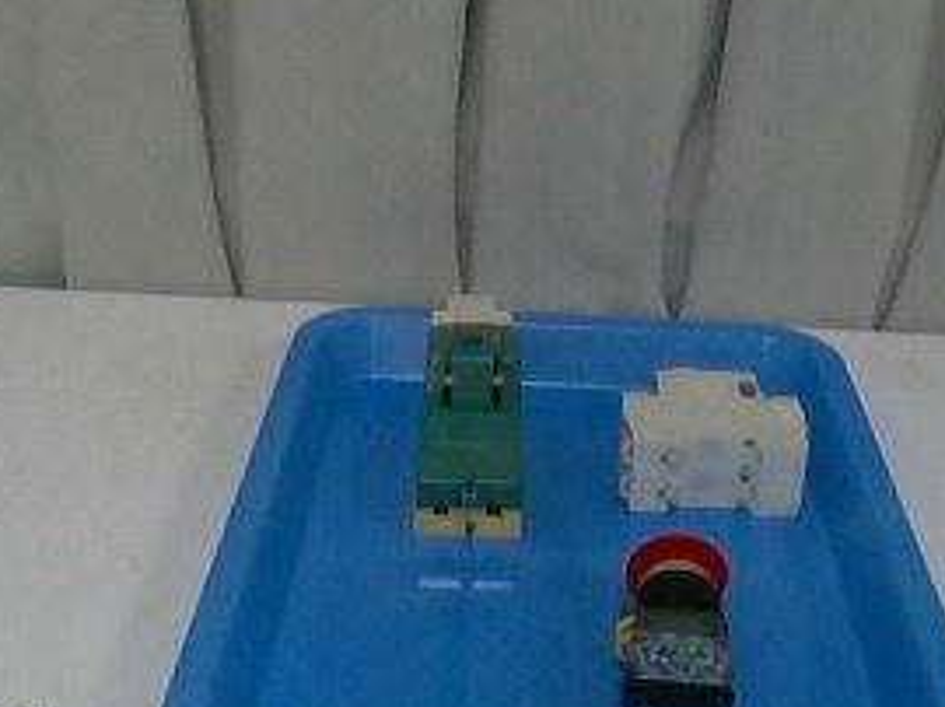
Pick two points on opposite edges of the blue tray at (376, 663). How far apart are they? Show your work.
True size ~ 25.5 cm
Edges: (218, 549), (928, 582)
Size in pixels = sqrt((928 - 218)**2 + (582 - 549)**2) = 711 px
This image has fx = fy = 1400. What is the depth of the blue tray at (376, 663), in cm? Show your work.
Distance from the camera = focal length * true size / size in pixels = 1400 * 25.5 / 711 = 50.2 cm
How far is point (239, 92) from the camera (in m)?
0.67
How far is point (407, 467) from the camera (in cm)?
61.0
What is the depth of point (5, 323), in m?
0.73
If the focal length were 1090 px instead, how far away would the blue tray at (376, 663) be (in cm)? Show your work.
Distance from the camera = focal length * true size / size in pixels = 1090 * 25.5 / 711 = 39.1 cm
